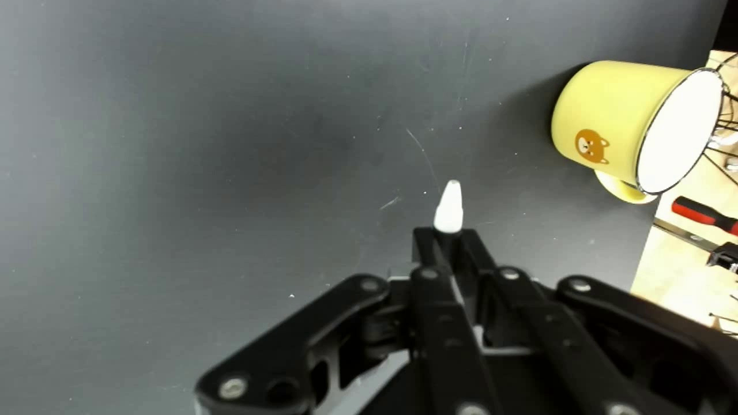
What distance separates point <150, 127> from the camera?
Its depth is about 0.220 meters.
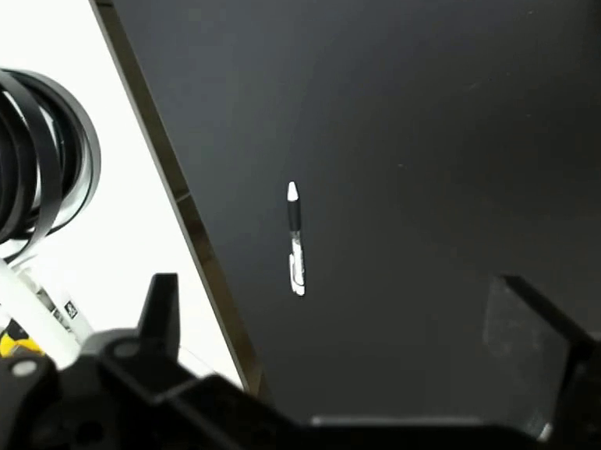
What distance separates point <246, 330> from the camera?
Its depth is about 0.671 meters.
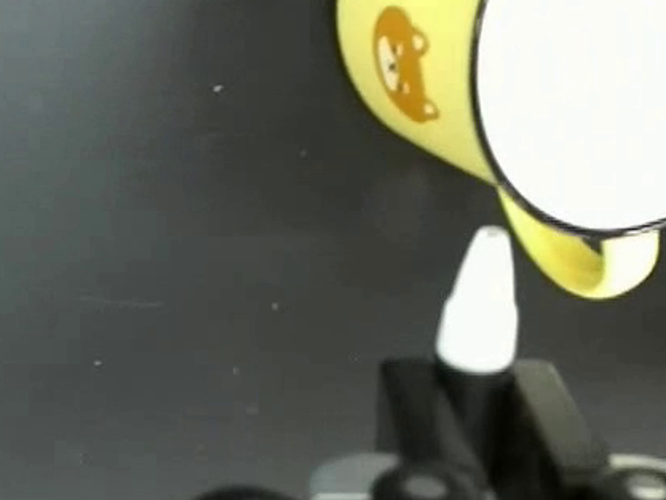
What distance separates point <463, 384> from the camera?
Its depth is about 0.162 meters.
